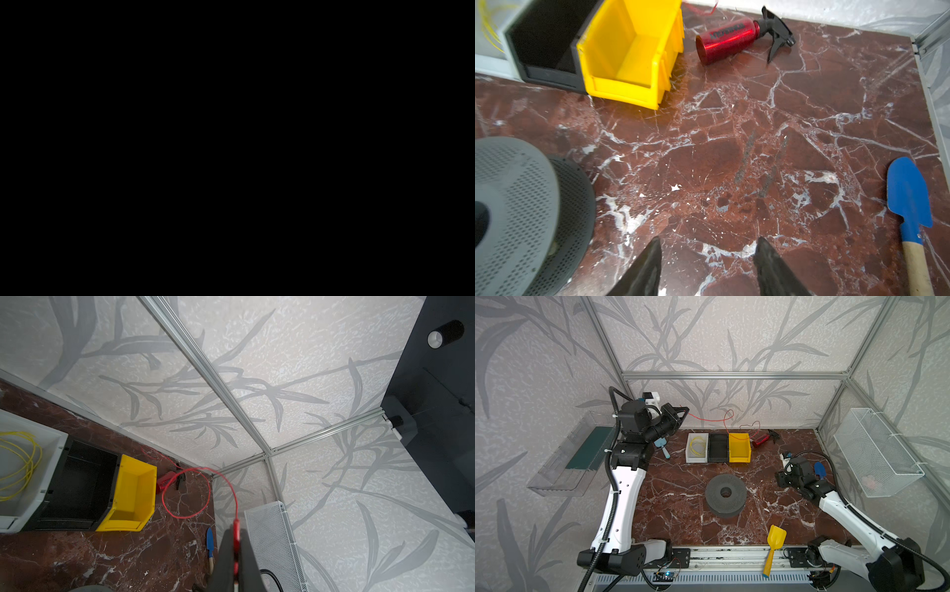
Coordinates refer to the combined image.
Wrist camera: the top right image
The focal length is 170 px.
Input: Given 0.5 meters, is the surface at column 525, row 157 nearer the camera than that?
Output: yes
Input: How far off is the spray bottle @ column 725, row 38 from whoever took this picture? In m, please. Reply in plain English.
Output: Seen from the camera, the spray bottle @ column 725, row 38 lies at a depth of 0.295 meters.
